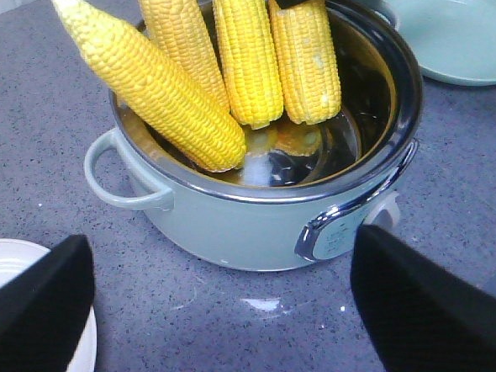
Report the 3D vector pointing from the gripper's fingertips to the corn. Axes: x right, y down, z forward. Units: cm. (-5.2, -7.8, 15.9)
